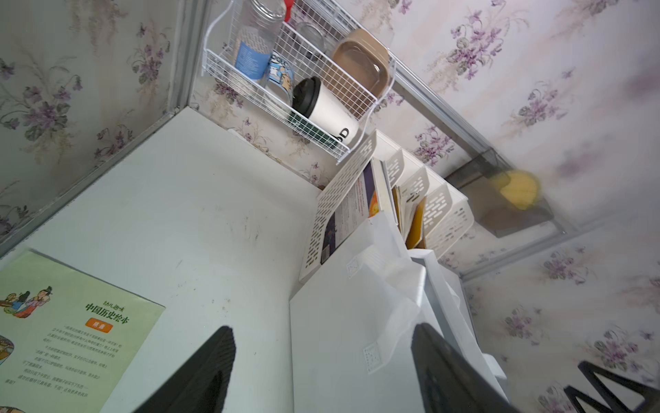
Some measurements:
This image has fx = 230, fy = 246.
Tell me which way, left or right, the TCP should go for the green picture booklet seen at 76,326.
left
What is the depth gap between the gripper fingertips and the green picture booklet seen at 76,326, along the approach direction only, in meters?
approx. 0.144 meters
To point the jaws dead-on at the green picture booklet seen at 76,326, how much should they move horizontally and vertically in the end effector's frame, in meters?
left by 0.332 meters, then down by 0.187 meters
